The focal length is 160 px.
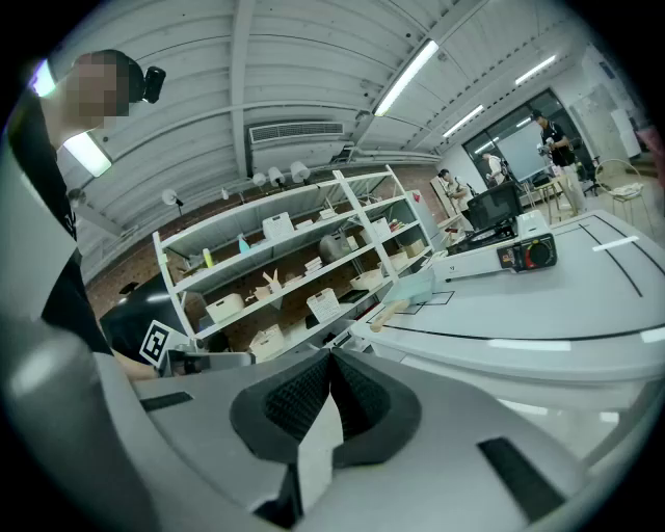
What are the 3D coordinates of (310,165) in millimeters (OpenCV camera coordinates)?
(-372, -1647, 2148)

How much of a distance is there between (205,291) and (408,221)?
291.7 centimetres

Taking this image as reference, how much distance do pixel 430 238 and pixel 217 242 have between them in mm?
2889

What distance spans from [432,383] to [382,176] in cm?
251.2

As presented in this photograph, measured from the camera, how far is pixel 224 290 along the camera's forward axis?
5.209ft

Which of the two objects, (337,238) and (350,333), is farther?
(337,238)

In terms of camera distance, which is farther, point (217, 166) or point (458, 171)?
point (458, 171)

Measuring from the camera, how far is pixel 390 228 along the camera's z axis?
1.928m

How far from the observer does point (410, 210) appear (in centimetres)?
215.7

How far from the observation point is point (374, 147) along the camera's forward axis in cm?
277.3

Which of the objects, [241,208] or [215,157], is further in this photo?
[215,157]

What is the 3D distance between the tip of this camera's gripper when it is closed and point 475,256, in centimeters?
42.7

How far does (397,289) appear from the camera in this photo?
23.09 inches

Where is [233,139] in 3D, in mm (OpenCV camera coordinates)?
(-1080, -1416, 1208)

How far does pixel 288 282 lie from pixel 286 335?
0.532 m

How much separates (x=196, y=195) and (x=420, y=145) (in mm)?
4944

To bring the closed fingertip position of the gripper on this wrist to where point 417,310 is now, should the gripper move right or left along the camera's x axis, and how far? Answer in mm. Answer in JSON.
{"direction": "right", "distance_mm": 238}

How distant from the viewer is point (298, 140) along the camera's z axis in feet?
5.373

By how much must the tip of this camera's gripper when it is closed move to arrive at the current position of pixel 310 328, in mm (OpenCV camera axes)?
(-198, 434, 1180)

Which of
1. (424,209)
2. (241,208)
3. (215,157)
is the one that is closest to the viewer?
(241,208)

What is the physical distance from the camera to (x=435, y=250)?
219.6 cm

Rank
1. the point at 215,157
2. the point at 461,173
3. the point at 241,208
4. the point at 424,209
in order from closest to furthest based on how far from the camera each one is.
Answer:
the point at 241,208 < the point at 215,157 < the point at 424,209 < the point at 461,173

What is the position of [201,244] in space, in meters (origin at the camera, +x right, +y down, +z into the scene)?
(-1.386, -0.284, 1.336)

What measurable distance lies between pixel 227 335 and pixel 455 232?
12.889 ft

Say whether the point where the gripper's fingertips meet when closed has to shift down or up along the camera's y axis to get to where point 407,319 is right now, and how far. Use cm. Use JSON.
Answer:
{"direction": "down", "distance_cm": 7.4}

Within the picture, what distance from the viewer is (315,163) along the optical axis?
2.148m

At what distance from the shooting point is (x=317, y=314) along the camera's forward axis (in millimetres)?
1299
